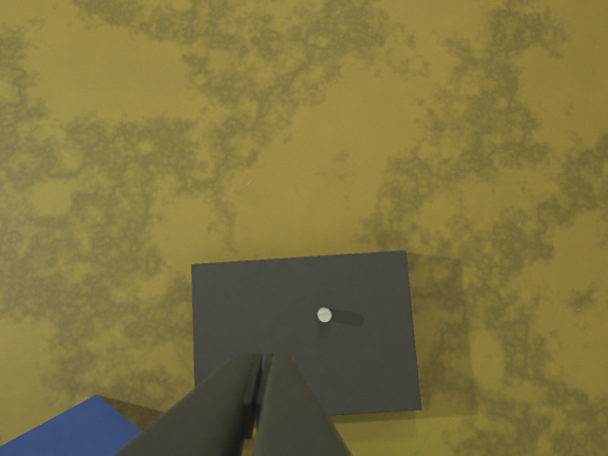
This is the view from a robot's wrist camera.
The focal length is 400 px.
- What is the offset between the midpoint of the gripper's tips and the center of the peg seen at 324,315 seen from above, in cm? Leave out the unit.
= 2.0
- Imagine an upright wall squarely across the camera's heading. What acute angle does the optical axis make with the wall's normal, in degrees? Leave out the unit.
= 83
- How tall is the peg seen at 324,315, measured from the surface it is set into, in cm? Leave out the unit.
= 0.7
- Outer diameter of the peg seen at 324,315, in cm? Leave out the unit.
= 0.7
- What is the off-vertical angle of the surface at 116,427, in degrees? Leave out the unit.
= 0
